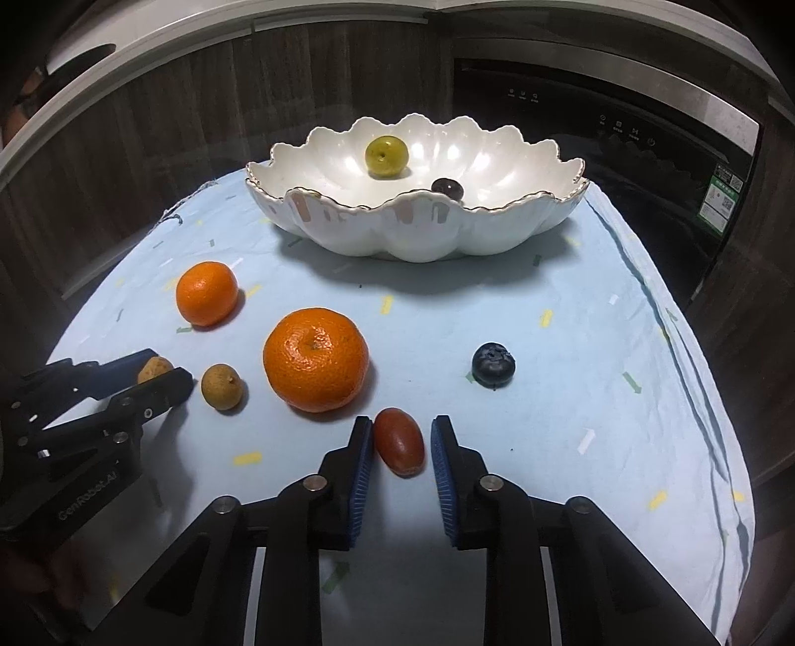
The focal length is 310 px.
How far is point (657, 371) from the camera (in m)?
0.137
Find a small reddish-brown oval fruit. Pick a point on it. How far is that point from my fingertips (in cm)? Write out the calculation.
Where the fingertips would meet: at (403, 426), depth ≈ 12.9 cm
Small reddish-brown oval fruit: at (399, 441), depth ≈ 11.2 cm
Forward = object depth - fingertip depth = 11.2 - 12.9 = -1.7 cm
Right of the fingertips ≈ -0.2 cm
Down from the fingertips ≈ 0.1 cm
Distance = √(forward² + right² + down²) = √((-1.7)² + (-0.2)² + 0.1²) = 1.7 cm
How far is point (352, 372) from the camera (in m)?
0.123
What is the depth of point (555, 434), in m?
0.123
